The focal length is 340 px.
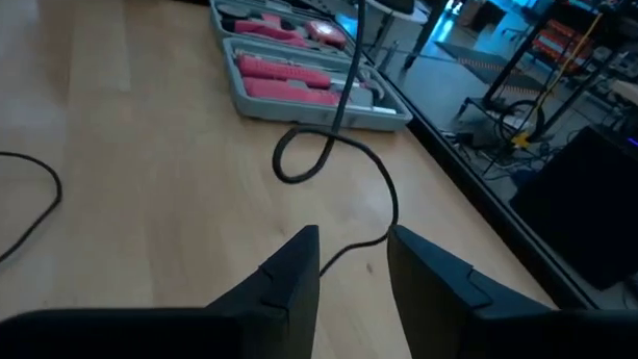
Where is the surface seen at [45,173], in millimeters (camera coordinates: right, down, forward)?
(-170, -4, 209)

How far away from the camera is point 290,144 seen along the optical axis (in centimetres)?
31.6

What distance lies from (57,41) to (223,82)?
0.146 meters

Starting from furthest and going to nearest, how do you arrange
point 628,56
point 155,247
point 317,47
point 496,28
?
point 496,28 > point 628,56 > point 317,47 > point 155,247

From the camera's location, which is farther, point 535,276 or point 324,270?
point 535,276

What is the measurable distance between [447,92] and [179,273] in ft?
9.988

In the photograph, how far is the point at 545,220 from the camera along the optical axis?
5.721ft

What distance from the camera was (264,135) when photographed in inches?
12.23

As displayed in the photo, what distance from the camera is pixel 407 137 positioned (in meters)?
0.401

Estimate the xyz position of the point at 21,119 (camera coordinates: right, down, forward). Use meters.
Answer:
(-0.204, -0.041, 0.232)

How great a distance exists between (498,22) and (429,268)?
15.563 ft

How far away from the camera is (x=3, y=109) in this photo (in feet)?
0.760

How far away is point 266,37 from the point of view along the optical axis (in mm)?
426

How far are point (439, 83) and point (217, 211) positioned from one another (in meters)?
3.091

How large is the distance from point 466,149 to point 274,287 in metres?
2.379

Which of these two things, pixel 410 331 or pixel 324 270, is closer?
pixel 410 331

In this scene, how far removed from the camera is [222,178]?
0.256 m

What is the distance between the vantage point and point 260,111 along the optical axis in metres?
0.311

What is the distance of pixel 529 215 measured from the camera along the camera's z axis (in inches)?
71.08

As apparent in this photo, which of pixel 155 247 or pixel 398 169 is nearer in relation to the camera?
pixel 155 247

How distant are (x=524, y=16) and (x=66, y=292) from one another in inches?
186.64

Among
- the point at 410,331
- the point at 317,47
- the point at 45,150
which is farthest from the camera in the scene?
the point at 317,47

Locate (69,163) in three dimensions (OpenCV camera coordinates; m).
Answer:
(-0.162, -0.010, 0.219)
